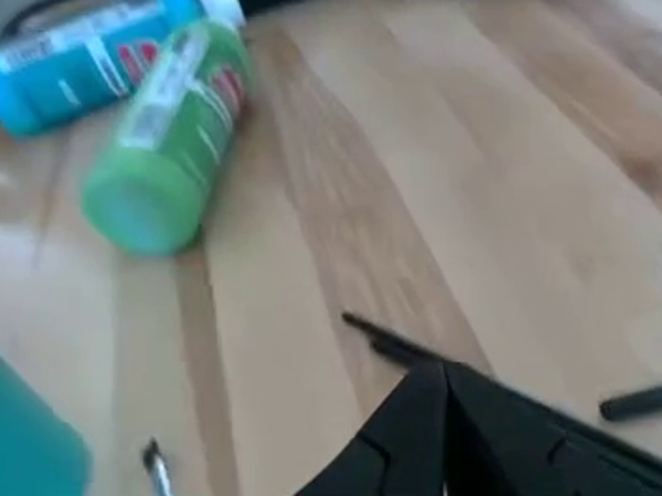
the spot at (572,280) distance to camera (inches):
8.5
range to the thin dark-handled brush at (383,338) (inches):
8.6
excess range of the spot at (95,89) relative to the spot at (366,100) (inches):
2.3
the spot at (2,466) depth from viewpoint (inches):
7.1
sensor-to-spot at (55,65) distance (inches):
15.1
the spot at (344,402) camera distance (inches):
8.1
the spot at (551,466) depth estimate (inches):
2.5
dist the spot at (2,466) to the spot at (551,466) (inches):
6.7
